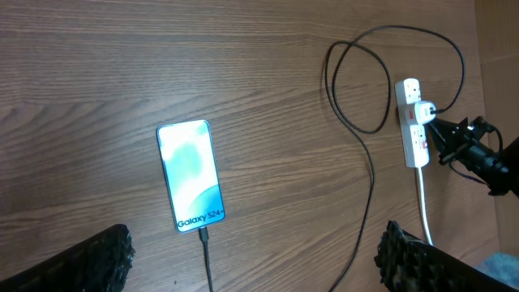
1. Going to the phone located at (x=184, y=137) after the white adapter located at (x=415, y=109), would the gripper head left or right?
left
2. Right or left: which direction should I push the white adapter located at (x=415, y=109) to close its gap with the photo's centre line?
left
